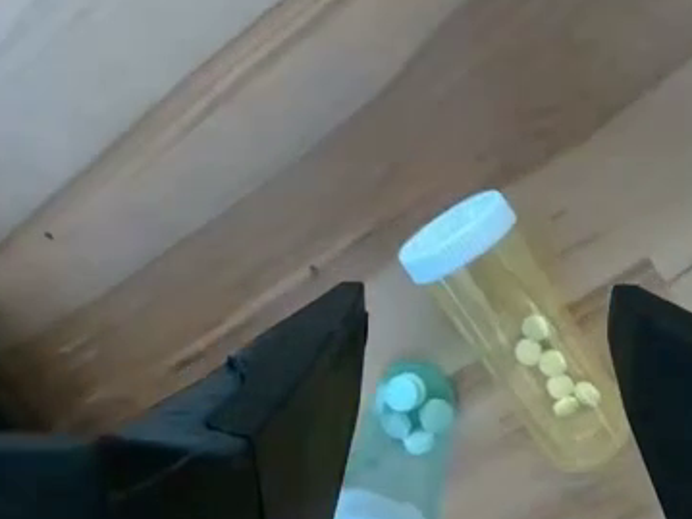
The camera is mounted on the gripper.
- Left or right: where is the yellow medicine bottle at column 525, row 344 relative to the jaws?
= right
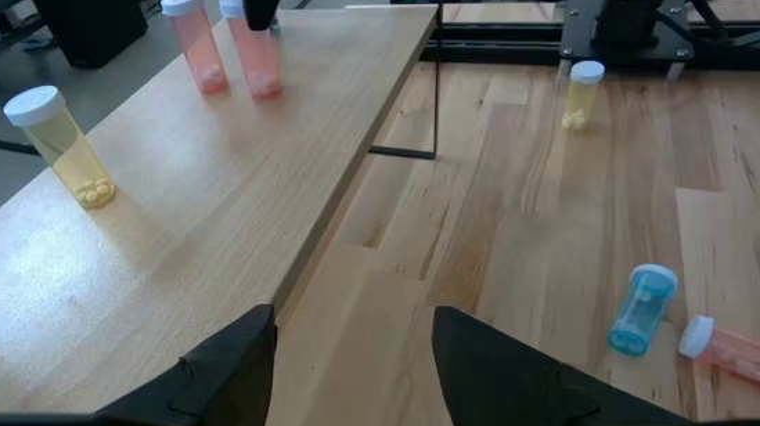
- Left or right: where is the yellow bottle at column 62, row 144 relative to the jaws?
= left
